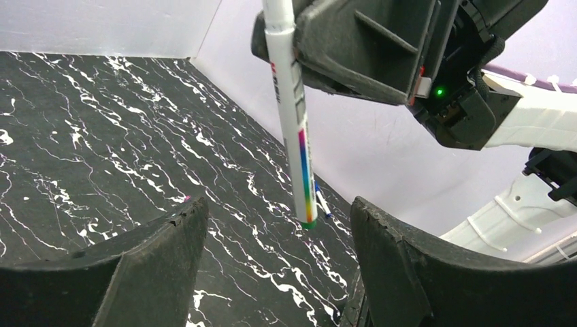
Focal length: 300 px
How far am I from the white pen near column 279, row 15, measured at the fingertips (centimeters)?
approx. 9 centimeters

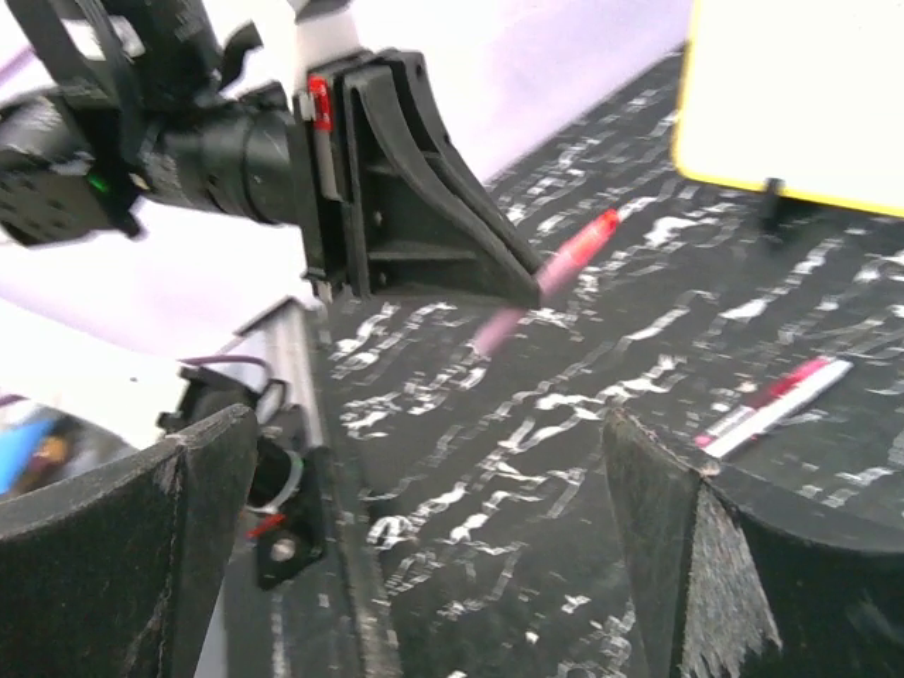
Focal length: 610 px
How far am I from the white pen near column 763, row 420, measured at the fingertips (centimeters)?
approx. 32 centimeters

